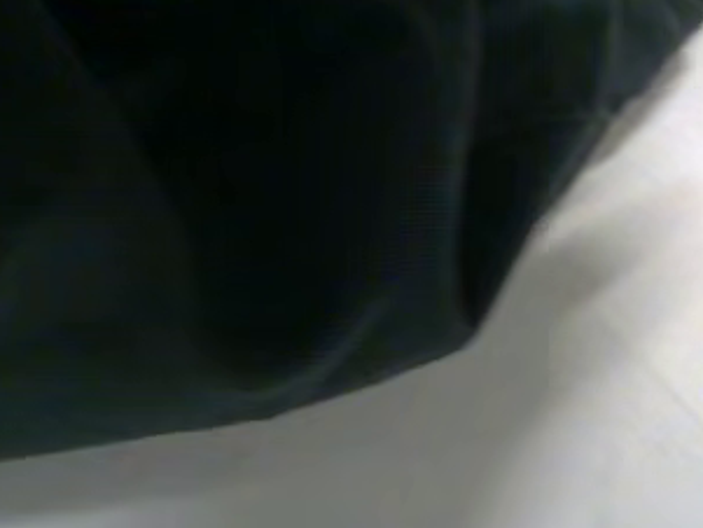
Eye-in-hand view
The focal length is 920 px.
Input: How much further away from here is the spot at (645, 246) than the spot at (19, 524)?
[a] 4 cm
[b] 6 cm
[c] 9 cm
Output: [c] 9 cm
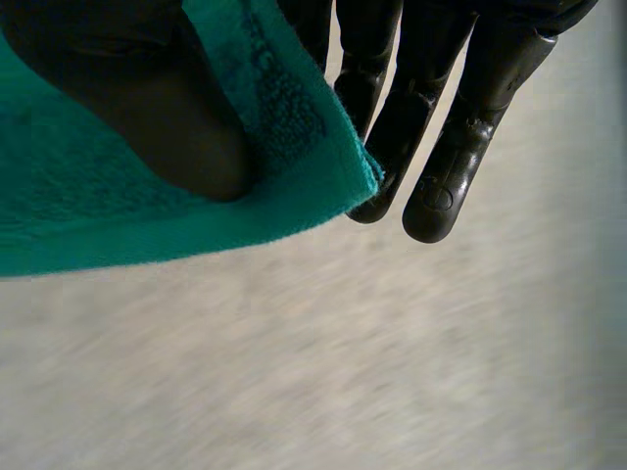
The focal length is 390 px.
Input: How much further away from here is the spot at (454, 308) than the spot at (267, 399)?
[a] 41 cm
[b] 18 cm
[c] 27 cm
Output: [b] 18 cm
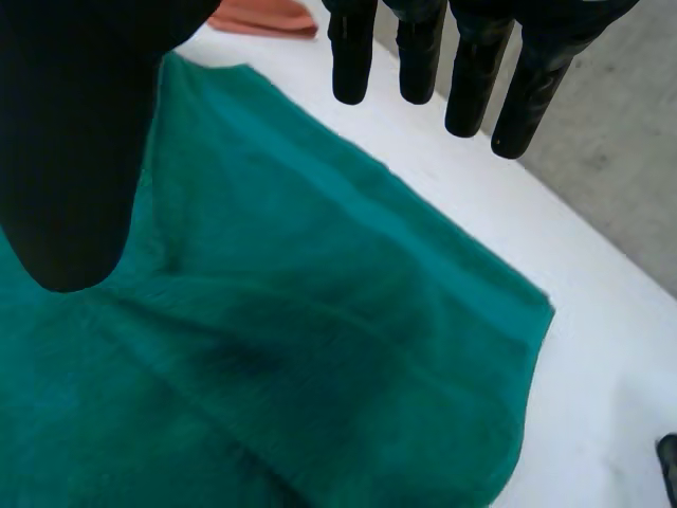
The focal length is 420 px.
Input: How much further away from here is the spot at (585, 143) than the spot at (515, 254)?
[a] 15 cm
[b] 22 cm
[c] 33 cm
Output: [a] 15 cm
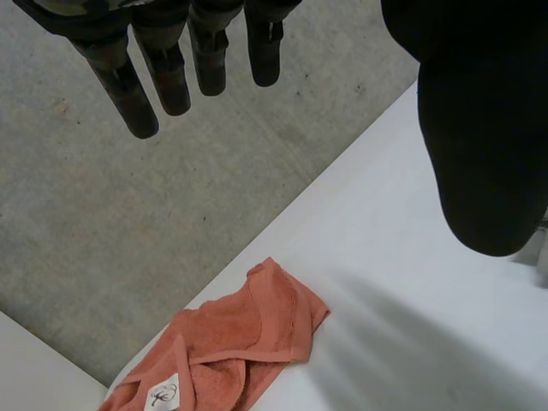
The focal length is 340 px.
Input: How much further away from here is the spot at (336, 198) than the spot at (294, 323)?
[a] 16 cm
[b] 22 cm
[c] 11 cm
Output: [b] 22 cm
